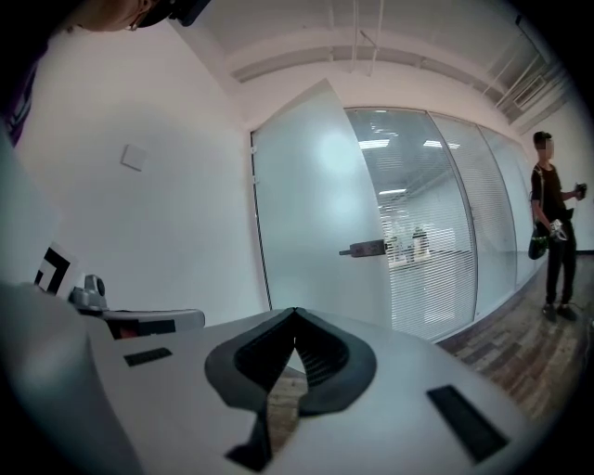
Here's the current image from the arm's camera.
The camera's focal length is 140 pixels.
what's the real distance the surface at <279, 147> to the surface at <187, 288>
In metres, please. Just the number.
1.126
Say whether the surface at <290, 169> is located less than 2 m from the camera that shot this.
Yep.
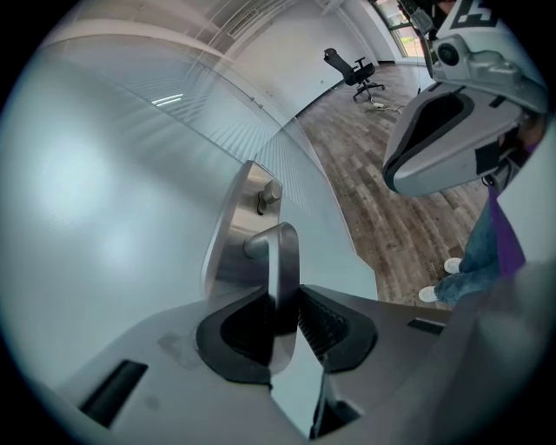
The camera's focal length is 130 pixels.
what's the real distance the surface at <195, 205> to the surface at <278, 235>
In metres, please. Just the number.
0.196
Say whether the surface at <278, 235> is located less than 0.05 m from the camera that shot this.
Nope.
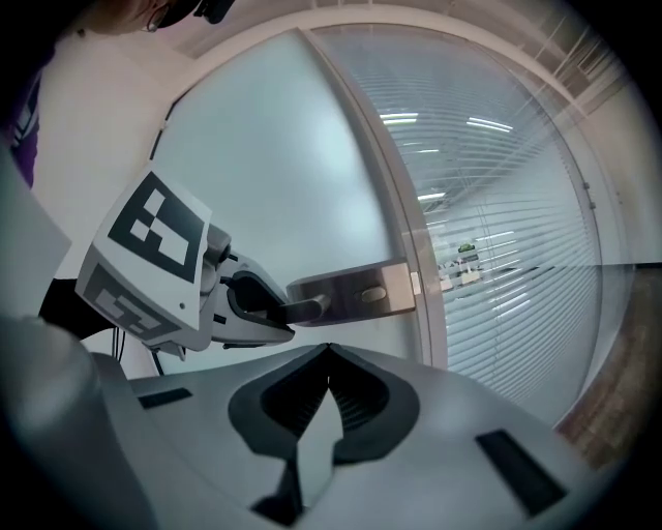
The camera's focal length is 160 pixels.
what's the real distance the surface at <392, 320> to the surface at <229, 141>
In metres, please. Just the number.
0.636
Say whether the surface at <229, 141> is located less than 0.19 m from the camera that shot this.
Nope.
